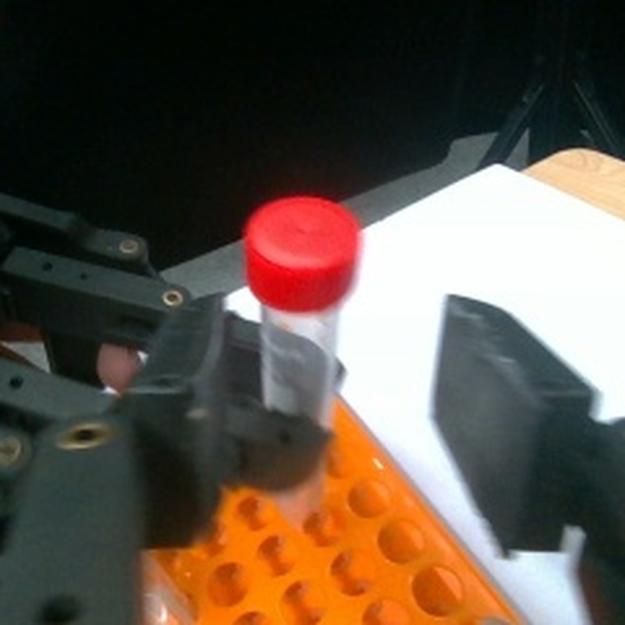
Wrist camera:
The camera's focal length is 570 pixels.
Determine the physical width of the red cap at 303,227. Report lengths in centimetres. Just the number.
1.9

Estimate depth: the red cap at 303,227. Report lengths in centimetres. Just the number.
10.4

